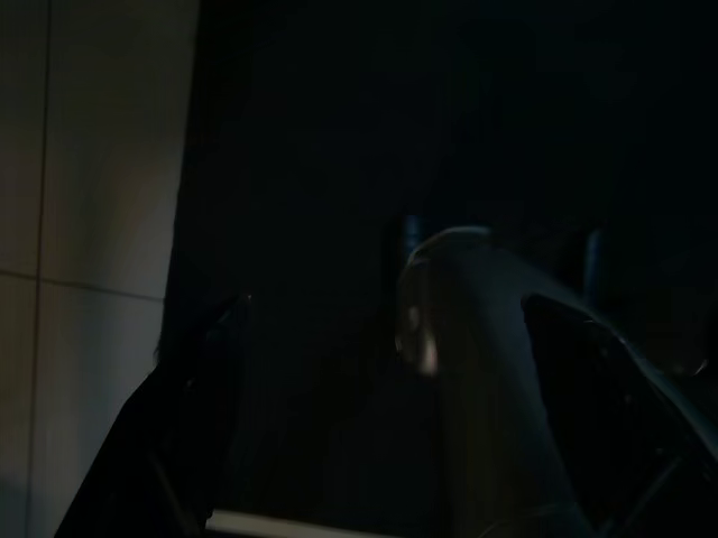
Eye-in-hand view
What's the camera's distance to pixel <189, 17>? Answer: 48.4 cm.
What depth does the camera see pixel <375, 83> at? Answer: 49.2 cm.
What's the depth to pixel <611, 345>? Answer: 8.3 cm.
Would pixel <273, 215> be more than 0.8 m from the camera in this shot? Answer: Nope.
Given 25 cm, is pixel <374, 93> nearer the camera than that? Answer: Nope.
